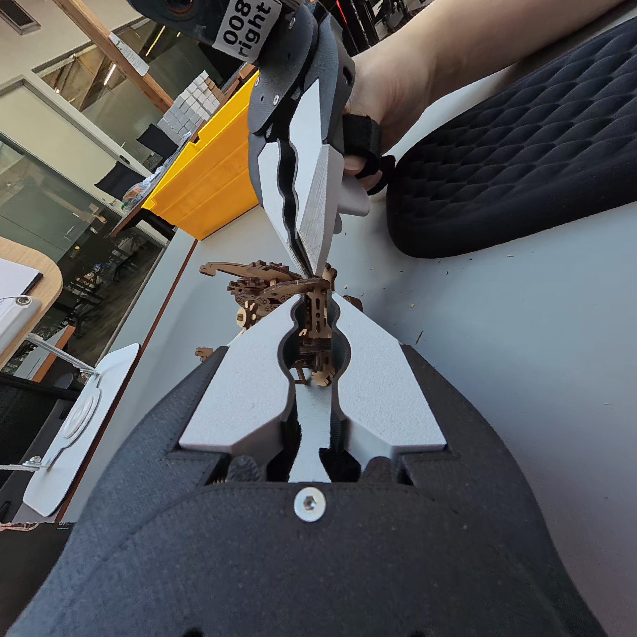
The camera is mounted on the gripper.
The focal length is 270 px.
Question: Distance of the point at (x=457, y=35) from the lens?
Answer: 18.2 cm.

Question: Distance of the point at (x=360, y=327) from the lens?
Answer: 10.5 cm.

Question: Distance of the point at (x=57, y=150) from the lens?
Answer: 361.0 cm.

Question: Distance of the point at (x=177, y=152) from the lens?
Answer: 236.2 cm.

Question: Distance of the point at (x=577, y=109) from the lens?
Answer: 14.5 cm.

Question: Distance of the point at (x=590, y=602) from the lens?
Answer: 7.9 cm.

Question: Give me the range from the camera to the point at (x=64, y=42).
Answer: 401.9 cm.

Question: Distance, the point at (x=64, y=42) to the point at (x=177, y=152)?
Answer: 406.7 cm.

